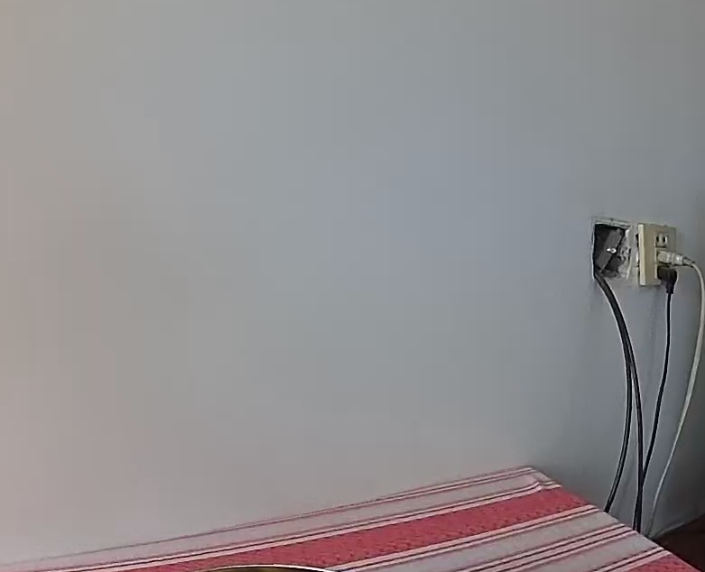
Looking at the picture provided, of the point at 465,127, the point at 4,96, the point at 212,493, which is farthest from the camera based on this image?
the point at 465,127

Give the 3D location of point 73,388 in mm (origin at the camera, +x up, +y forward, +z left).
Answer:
(-79, 450, 248)

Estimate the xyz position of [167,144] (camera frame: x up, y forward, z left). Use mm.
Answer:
(132, 468, 159)

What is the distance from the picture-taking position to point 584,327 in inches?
25.27

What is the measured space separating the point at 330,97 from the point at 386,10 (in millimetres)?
121

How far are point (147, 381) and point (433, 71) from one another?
0.412 metres

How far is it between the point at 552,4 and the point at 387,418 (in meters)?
0.538

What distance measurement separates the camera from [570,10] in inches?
23.98

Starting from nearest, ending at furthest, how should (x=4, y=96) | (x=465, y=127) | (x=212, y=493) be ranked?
(x=4, y=96) → (x=212, y=493) → (x=465, y=127)

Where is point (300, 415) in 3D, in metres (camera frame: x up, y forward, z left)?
(-0.123, 0.524, 0.050)

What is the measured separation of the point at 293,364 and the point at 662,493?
62.6 cm

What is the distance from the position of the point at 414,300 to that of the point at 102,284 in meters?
0.297

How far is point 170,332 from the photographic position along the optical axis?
0.479 metres

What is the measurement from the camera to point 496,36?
1.885ft

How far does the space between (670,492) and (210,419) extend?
0.712m

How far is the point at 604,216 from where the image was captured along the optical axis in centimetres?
64.3

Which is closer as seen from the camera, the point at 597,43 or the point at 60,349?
the point at 60,349

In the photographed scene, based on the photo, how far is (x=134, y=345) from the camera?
46.8 centimetres

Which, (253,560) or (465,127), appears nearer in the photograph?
(253,560)

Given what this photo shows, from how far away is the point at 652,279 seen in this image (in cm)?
66.9

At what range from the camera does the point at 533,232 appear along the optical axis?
60.6 cm

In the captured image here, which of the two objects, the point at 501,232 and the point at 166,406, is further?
the point at 501,232

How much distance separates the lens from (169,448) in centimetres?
48.2
